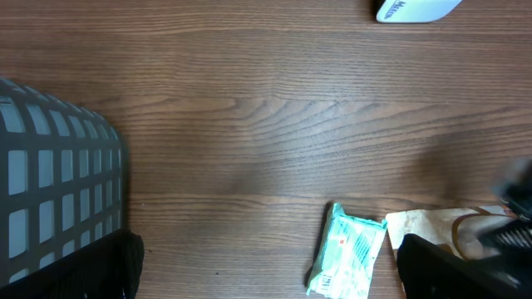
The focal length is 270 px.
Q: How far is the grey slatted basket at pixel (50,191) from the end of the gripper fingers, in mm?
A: 170 mm.
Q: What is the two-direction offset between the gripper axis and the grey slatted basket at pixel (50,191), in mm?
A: Left 146 mm and down 33 mm.
